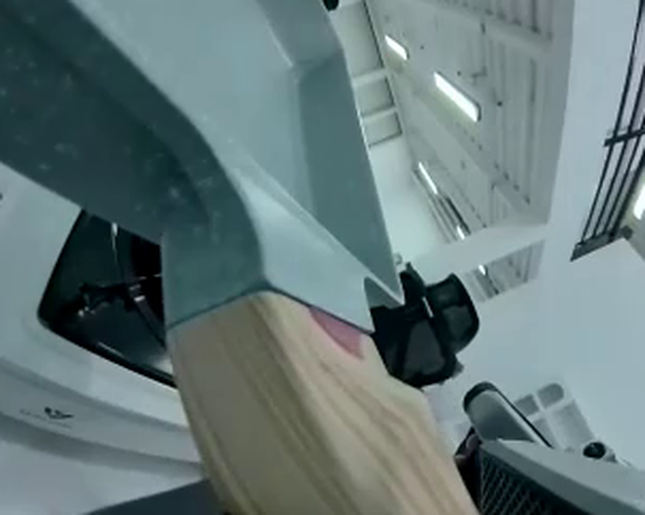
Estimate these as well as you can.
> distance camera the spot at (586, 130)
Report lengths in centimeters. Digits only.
173
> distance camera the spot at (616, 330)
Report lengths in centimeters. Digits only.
239
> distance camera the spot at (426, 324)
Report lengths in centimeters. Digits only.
113
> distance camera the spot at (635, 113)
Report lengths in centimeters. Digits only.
178
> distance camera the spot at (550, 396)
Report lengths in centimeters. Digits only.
240
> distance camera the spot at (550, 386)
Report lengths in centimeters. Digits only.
245
